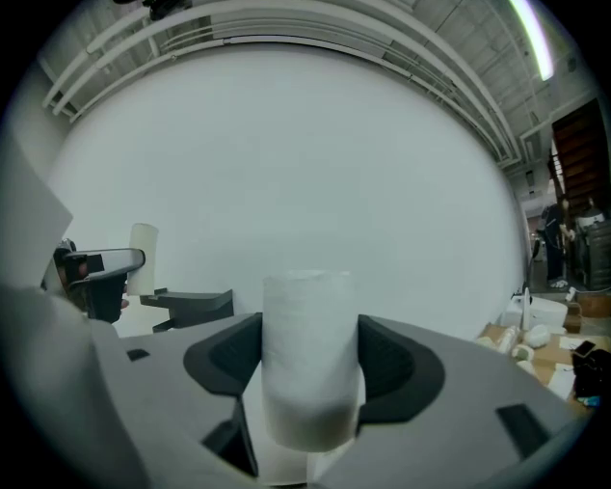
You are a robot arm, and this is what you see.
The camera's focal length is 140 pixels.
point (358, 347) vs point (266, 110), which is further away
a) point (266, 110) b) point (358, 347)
a
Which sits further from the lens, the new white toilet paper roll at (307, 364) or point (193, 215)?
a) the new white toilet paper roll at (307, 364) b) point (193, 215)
b
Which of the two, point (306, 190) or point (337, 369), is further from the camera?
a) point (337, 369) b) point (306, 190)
b
